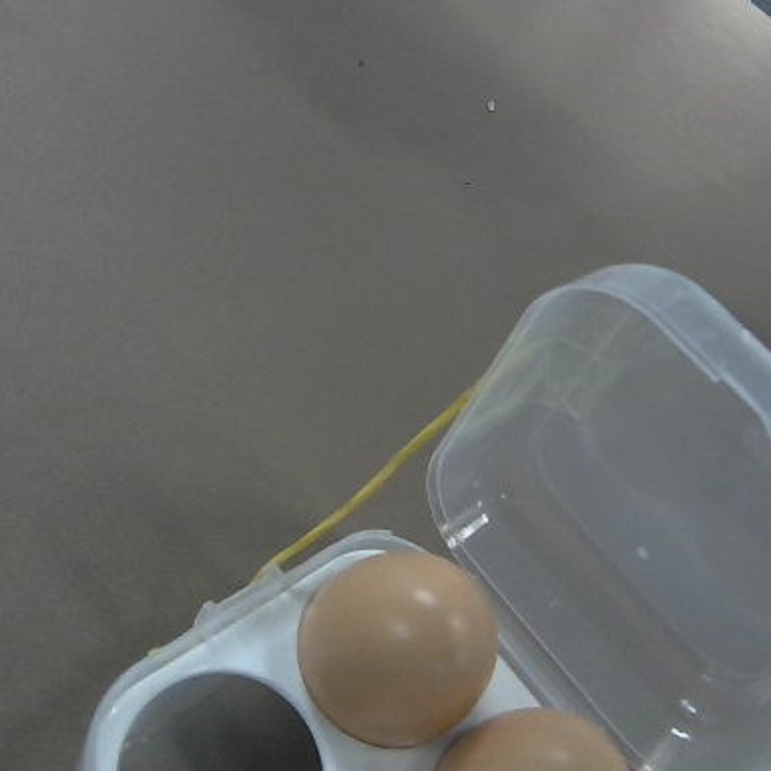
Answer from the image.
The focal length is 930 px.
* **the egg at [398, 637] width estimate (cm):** 4.1
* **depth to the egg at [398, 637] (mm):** 194
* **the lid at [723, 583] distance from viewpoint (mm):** 215
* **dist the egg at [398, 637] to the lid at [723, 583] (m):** 0.077
